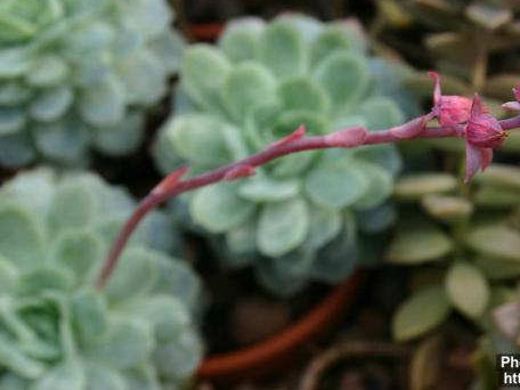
How far is the echeveria rosette at (266, 111) from the curved stem at (260, 160)? A rough figure will do. Answer: 132 millimetres.
Give your best guess for how wide the echeveria rosette at (266, 111) is. A rough figure will do. Answer: 93 millimetres.
If I'm looking through this camera, how far away is the curved stem at (260, 160)? A rough figure will do. Answer: 337 millimetres.
